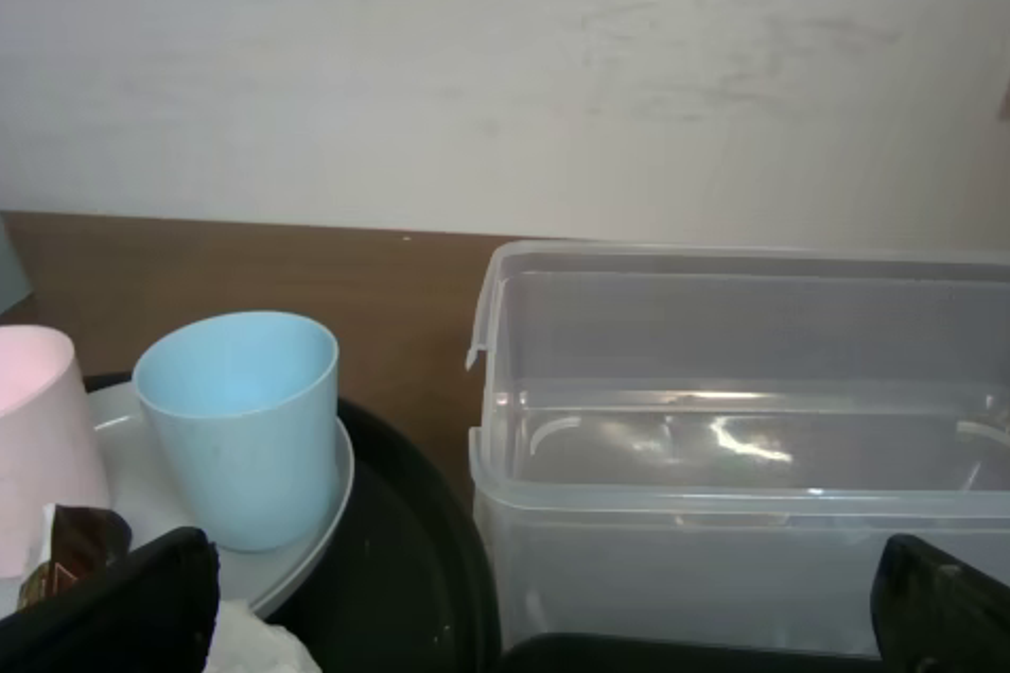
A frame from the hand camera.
Taking its longest dimension, the blue cup measures about 98 mm.
The camera is separated from the blue cup by 299 mm.
